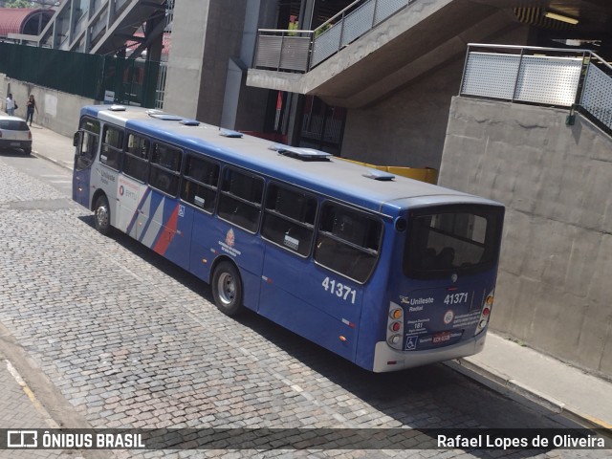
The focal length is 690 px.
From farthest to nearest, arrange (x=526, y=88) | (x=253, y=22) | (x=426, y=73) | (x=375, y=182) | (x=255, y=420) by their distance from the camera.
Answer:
(x=253, y=22)
(x=426, y=73)
(x=526, y=88)
(x=375, y=182)
(x=255, y=420)

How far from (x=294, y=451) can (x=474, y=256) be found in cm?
379

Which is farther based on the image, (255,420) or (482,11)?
(482,11)

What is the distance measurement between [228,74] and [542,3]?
1262cm

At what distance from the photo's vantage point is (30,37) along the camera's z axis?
48250 mm

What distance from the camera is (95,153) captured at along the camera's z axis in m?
16.4

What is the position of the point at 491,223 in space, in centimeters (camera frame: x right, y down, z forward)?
(261, -9, 966)

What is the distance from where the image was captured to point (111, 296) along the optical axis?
11852mm

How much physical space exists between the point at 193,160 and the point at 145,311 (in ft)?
10.0

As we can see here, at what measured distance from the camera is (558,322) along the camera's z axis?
38.0ft

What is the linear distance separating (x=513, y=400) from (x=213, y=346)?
448cm

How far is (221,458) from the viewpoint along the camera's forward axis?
7207mm

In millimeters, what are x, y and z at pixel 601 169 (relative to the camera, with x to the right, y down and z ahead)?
(4715, -955, 10953)

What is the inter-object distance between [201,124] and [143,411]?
8.66m

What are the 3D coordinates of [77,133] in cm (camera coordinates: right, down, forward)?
(-563, -237, 1692)

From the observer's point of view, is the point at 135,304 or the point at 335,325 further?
the point at 135,304

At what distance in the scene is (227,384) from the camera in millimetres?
9031

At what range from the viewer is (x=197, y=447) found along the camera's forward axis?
24.2 feet

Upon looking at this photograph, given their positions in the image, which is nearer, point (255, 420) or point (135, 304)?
point (255, 420)

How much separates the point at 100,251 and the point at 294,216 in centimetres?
612

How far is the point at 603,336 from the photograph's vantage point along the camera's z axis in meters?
10.9

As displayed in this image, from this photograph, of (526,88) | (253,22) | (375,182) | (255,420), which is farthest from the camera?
(253,22)

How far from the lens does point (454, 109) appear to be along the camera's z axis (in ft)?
43.1
